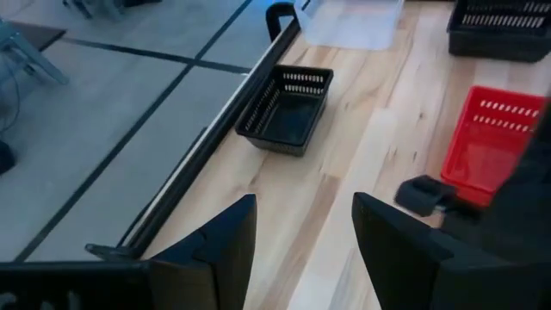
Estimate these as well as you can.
Stitching this image onto the left end of a panorama, would the red perforated basket located at [498, 119] sit nearer the stitch line than the far edge?
yes
From which side should air be blown at the red perforated basket located at [498, 119] to move it toward the photo's middle, right or left?
right
